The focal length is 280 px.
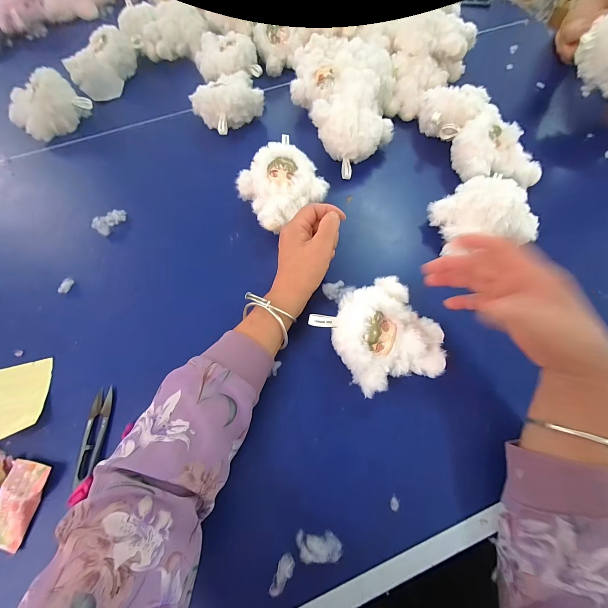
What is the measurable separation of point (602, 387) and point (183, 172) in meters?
0.61

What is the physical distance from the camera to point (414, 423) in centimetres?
31.4

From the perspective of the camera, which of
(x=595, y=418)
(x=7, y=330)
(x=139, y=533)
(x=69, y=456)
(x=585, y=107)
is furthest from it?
(x=585, y=107)

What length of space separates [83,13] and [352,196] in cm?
82.1

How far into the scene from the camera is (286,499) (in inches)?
11.60

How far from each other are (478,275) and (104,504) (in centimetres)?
37.8

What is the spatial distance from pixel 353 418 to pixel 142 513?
21.2 centimetres

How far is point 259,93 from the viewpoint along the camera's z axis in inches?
19.40

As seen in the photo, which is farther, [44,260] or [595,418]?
[44,260]

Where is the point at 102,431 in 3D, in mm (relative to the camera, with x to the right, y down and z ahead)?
(-227, 143, 316)

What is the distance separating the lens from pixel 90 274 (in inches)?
15.89

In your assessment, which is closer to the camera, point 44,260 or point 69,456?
point 69,456

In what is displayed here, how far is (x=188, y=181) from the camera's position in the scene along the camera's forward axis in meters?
0.50

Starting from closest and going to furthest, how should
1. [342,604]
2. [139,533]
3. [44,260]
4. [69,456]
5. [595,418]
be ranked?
[139,533], [595,418], [342,604], [69,456], [44,260]

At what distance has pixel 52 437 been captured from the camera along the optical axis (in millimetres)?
316

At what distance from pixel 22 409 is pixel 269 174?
0.41m

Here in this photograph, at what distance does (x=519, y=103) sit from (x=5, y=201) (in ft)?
3.15

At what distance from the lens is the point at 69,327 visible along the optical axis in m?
0.37

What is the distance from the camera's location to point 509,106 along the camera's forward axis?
569mm

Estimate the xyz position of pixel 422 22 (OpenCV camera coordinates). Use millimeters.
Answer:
(193, -460, 459)

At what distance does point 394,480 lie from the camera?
11.65 inches

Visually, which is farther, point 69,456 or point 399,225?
point 399,225

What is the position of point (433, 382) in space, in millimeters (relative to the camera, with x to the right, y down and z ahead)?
(154, 94, 333)
